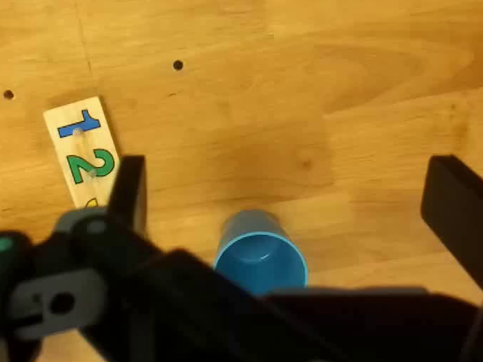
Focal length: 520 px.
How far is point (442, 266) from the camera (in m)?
0.494
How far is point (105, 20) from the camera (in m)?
0.464
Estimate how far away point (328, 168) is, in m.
0.481
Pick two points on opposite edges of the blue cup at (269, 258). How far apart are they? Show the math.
True size ≈ 8.1 cm
Endpoints: (222, 229), (306, 281)
Size in pixels = sqrt((306 - 222)^2 + (281 - 229)^2) = 99 px
